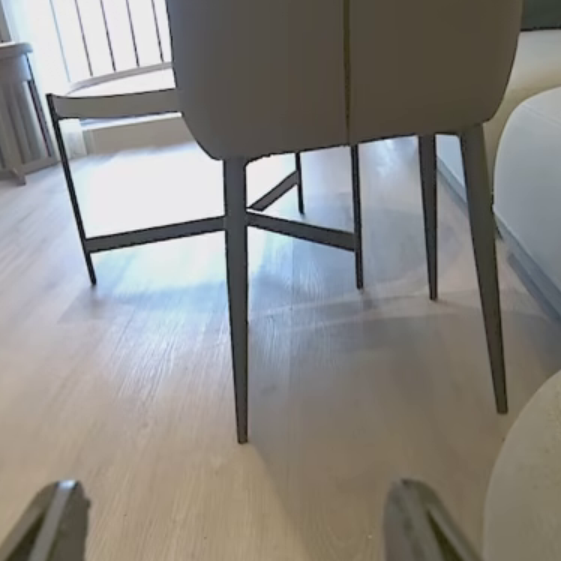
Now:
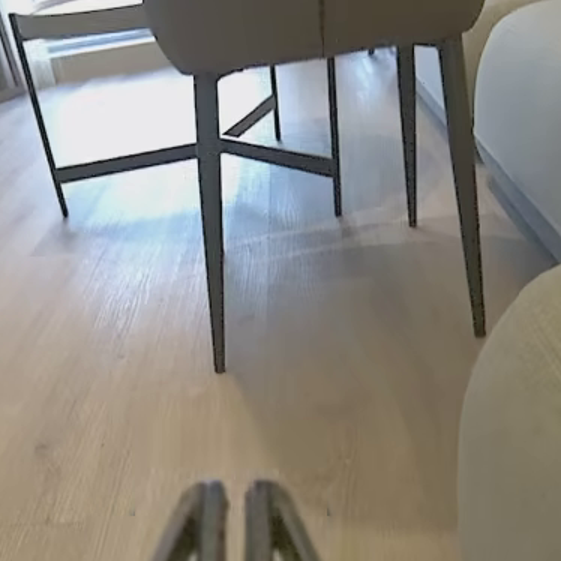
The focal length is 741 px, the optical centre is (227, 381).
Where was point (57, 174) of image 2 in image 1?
[87, 244]
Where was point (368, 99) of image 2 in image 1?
[389, 174]
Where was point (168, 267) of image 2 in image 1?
[193, 336]
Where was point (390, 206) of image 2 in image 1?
[411, 279]
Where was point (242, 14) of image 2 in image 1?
[270, 102]
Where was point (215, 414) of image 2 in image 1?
[237, 485]
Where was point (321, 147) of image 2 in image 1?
[344, 221]
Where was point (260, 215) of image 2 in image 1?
[284, 286]
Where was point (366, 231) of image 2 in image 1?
[388, 303]
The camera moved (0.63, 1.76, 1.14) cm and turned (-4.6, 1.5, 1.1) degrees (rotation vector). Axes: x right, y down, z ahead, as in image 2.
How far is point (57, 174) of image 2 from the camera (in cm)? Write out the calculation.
Same point in image 1: (87, 244)
Lens distortion: small
With the camera's turn undone = (87, 244) rotated by (4.6, -1.5, -1.1) degrees = (61, 183)
Disparity in y = 183 - 174 = 9 px, too small to triangulate
Depth ≈ 182.1 cm
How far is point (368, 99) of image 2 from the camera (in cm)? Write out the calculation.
Same point in image 1: (389, 174)
Lens distortion: small
With the camera's turn undone = (389, 174) rotated by (4.6, -1.5, -1.1) degrees = (368, 107)
Disparity in y = 107 - 99 = 8 px, too small to triangulate
Depth ≈ 233.7 cm
